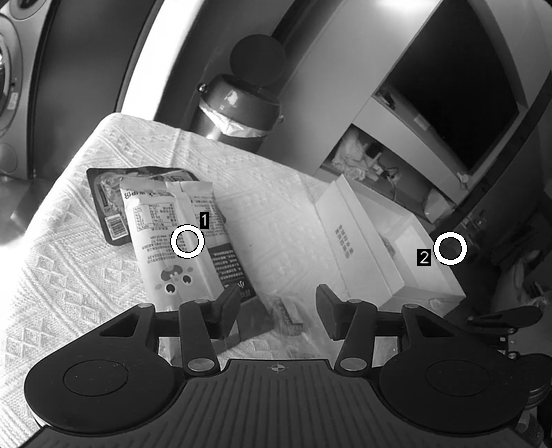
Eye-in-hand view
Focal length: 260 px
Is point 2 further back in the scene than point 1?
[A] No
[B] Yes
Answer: B
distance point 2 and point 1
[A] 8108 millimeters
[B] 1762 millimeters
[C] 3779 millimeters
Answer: C
